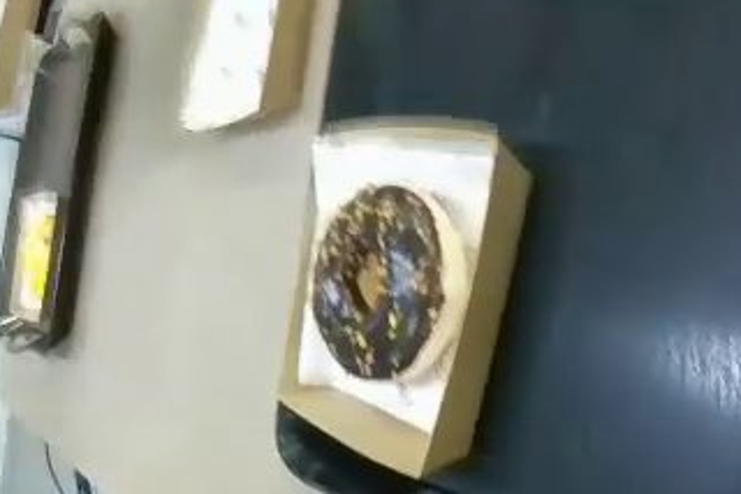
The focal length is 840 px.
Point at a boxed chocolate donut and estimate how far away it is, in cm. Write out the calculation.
Pixel: (413, 228)
Endpoints: (378, 459), (429, 122)
Size in pixels = sqrt((429 - 378)^2 + (459 - 122)^2) = 341 px
Actual size ≈ 15.4 cm
Distance = focal length * actual size / size in pixels = 840 * 15.4 / 341 = 37.9 cm
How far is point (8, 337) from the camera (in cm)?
104.2
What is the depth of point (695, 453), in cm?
27.0
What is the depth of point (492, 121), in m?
0.370
